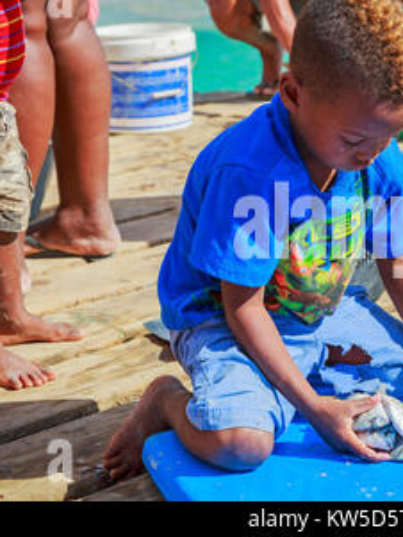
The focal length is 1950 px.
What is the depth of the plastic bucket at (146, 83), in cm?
449.2
